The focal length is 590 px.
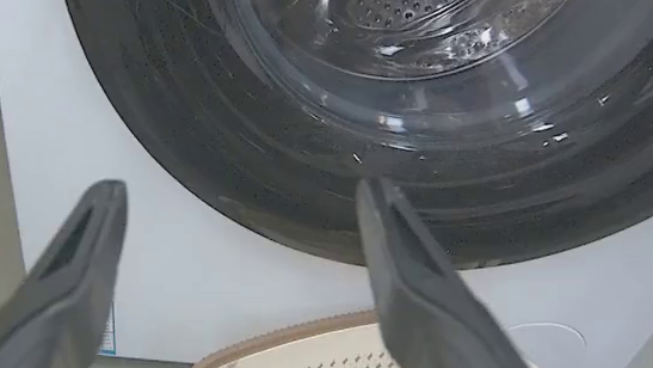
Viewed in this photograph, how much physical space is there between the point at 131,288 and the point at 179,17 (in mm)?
280

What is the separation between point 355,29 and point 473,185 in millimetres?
150

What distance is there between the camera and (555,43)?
0.460 meters

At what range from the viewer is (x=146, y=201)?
1.566 ft

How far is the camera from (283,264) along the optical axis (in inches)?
20.96

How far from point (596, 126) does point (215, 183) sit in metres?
0.284

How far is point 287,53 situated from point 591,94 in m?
0.229

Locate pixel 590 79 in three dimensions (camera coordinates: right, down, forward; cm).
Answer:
(19.6, -7.8, 45.8)

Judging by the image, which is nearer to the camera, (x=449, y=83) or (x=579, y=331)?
(x=449, y=83)

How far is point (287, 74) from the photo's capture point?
0.443m

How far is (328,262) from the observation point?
1.746 ft

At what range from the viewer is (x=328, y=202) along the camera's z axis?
1.504 ft

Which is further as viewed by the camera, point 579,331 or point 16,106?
point 579,331

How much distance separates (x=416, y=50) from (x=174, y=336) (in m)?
0.361

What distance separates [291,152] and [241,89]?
0.061 metres

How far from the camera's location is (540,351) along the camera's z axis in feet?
2.027

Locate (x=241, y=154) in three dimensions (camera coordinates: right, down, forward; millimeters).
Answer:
(-63, -21, 428)

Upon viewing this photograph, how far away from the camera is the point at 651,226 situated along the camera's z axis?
0.530 metres

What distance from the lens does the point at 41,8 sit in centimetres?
37.1

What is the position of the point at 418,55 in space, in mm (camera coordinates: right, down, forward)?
(71, -100, 463)
